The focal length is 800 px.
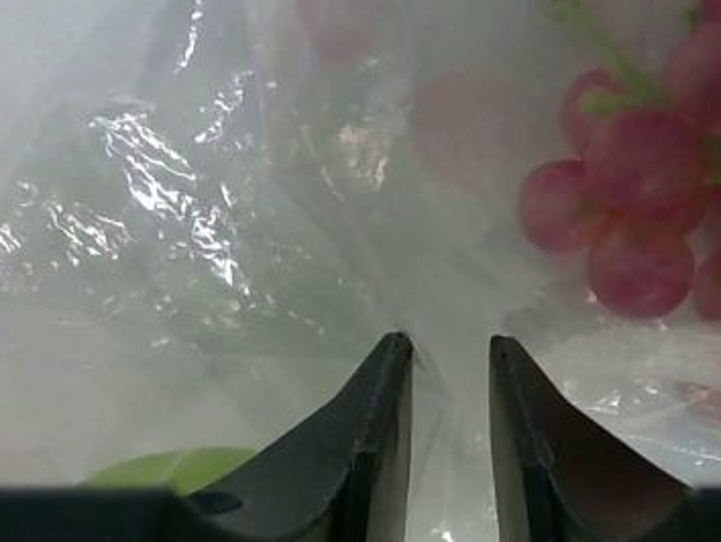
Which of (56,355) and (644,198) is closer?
(644,198)

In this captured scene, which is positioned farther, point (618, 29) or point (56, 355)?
point (56, 355)

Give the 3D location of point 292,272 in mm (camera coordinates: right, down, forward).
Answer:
(-17, 0, 206)

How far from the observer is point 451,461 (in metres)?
0.212

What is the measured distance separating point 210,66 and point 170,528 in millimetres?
166

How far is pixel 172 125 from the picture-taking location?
0.198m

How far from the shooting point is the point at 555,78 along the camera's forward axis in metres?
0.166

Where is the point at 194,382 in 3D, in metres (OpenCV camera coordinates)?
(-0.045, 0.031, 0.229)

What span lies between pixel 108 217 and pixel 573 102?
0.400ft

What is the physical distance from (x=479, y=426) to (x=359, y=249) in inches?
2.16

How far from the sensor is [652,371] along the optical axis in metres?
0.179

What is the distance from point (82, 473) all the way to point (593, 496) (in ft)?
0.708

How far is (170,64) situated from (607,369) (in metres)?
0.124

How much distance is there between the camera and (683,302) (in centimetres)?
17.3

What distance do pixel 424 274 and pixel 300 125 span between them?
0.046m

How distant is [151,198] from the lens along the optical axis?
20.8 cm

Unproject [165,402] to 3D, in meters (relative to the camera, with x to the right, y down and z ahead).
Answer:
(-0.055, 0.037, 0.236)

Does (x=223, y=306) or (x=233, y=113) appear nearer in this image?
(x=233, y=113)

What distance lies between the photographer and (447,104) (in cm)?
17.7

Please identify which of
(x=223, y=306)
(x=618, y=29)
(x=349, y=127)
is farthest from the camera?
(x=223, y=306)

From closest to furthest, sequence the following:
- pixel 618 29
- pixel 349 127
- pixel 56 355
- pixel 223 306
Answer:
1. pixel 618 29
2. pixel 349 127
3. pixel 223 306
4. pixel 56 355

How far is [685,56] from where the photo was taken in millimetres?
153

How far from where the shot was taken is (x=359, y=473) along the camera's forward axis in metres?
0.085
